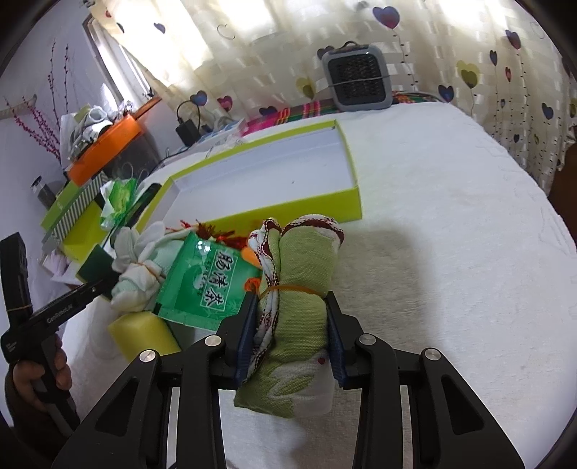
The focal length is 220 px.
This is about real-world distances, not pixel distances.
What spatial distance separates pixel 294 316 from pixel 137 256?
17.0cm

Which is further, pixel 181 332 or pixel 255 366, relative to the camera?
pixel 181 332

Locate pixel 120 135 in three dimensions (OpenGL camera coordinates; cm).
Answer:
(-46.6, 29.6, -43.5)

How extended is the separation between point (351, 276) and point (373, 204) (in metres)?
0.073

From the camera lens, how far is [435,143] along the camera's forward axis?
0.211 metres

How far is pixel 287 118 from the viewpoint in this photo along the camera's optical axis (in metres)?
0.447

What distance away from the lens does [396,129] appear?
0.825ft

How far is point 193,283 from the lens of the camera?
14.7cm

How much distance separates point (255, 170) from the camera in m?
0.284

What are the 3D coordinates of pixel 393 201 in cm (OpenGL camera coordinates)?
(9.3, 3.5, -17.7)

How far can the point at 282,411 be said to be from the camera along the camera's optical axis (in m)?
0.071

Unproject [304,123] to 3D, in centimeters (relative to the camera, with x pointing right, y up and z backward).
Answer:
(3.2, 21.8, -36.9)

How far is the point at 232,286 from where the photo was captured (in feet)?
0.518

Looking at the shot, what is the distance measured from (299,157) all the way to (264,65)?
1.136 feet

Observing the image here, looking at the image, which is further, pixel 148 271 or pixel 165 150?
pixel 165 150

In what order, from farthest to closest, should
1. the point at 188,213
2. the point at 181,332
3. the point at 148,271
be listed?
the point at 188,213 → the point at 181,332 → the point at 148,271

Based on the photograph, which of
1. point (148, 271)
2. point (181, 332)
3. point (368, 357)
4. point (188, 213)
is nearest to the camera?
point (368, 357)

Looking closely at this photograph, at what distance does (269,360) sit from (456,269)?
132 mm

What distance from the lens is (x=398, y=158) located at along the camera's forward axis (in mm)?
213

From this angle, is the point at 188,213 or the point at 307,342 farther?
the point at 188,213

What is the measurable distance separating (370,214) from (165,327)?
0.182 metres

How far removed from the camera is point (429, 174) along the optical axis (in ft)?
0.596

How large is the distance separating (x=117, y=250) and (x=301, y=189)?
201 millimetres
